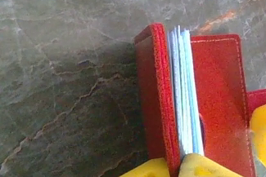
The sideways and vertical offset from the gripper's axis to the upright pale grey sleeves at x=184, y=80 is 0.001 m right and 0.020 m up.
The Euclidean distance from the gripper fingertips to the red cover at x=217, y=95 is 0.101 m.
Along where the gripper points, the separation between its tips and the upright pale grey sleeves at x=184, y=80 is 0.020 m.
